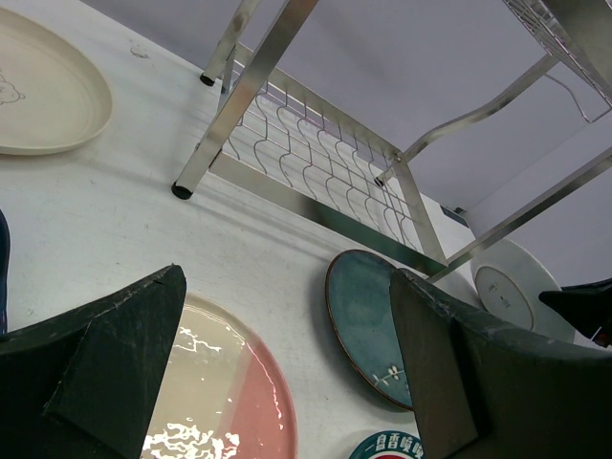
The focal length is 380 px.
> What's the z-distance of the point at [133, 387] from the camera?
10.6 centimetres
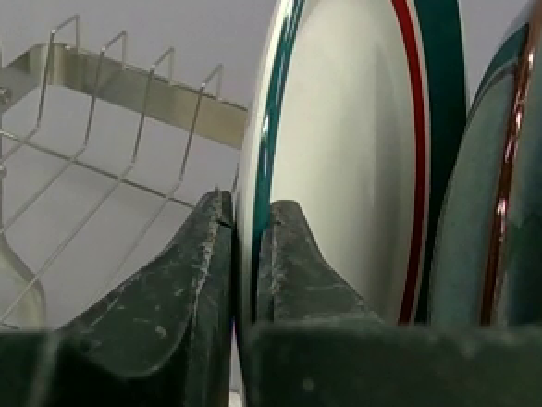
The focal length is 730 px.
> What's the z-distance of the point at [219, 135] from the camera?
41.2 centimetres
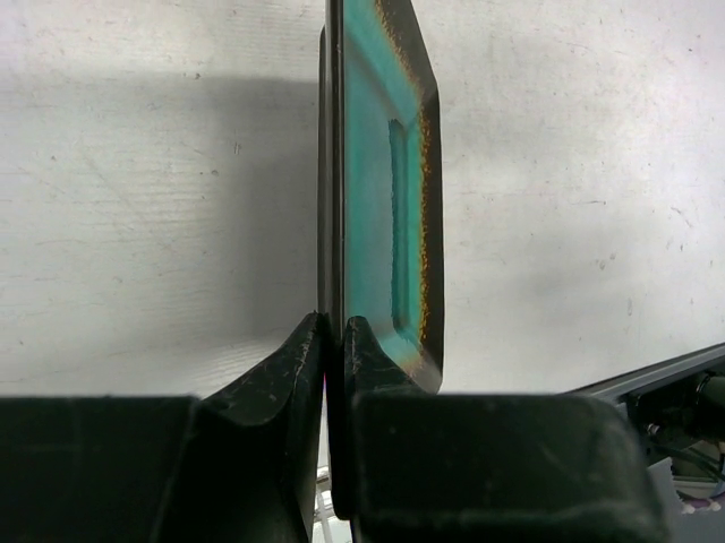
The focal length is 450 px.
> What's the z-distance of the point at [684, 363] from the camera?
43.3 centimetres
